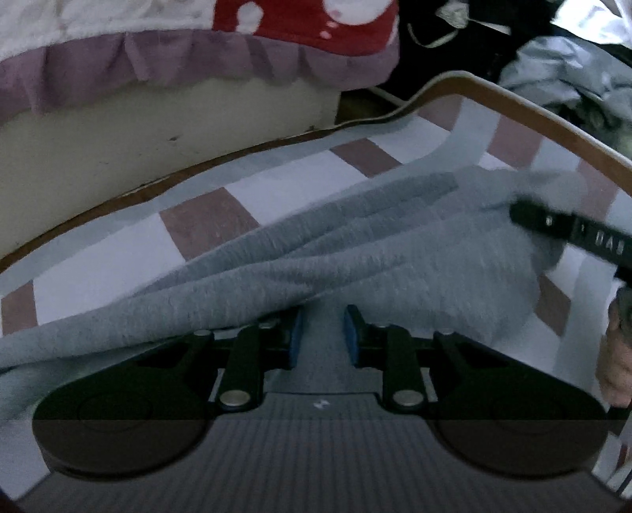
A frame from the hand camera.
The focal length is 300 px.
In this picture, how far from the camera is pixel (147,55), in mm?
The estimated depth of pixel (147,55) from the camera is 149 mm.
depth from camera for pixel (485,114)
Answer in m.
The estimated depth of pixel (485,114) from the camera is 0.337 m.
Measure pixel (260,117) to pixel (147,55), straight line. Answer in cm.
In the real scene, pixel (260,117) and pixel (147,55) are separated by 14.4 cm, point to point.
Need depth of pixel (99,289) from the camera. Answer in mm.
Along the camera's viewing axis, pixel (99,289) is 174 mm out.
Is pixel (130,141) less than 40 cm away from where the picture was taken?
Yes.
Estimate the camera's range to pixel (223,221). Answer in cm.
From where the picture was taken, pixel (223,221) is about 23.8 cm away.
